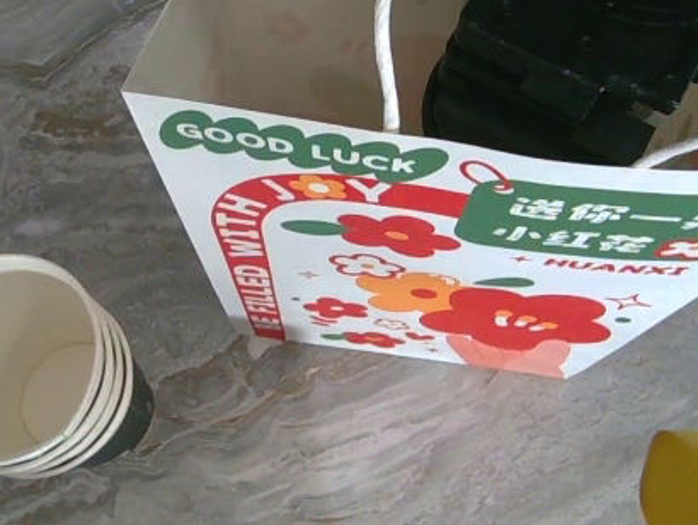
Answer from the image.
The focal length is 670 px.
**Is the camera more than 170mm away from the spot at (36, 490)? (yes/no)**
Yes

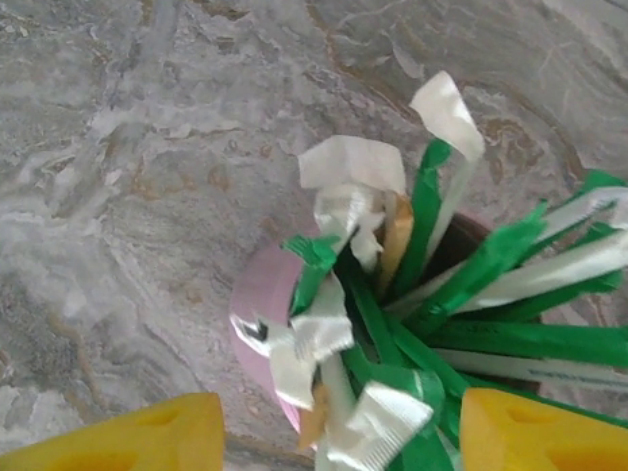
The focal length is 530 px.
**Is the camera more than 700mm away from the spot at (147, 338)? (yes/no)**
No

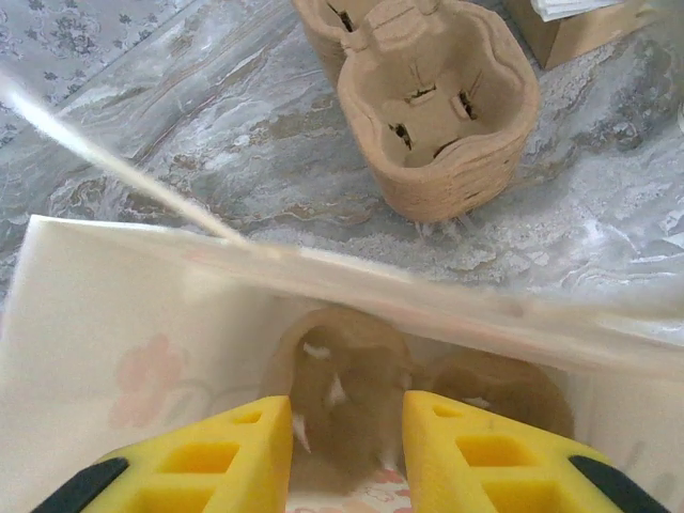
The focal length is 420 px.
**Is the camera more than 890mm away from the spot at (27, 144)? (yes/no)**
No

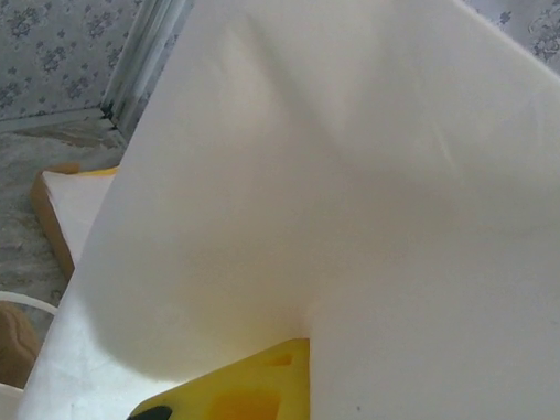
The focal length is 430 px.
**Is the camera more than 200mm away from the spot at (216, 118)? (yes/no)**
No

